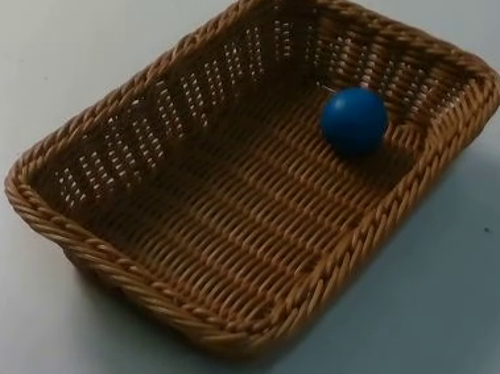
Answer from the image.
Q: Find the true width of the small blue ball. A rough figure will do. Tell me briefly.
A: The small blue ball has a width of 44 millimeters.
Q: How much distance lies between the small blue ball at column 354, row 119 and the basket at column 195, row 191, point to point? A rough figure will do. Answer in a sentence.
A: A string stretched from the small blue ball at column 354, row 119 to the basket at column 195, row 191 would measure 116 millimeters.
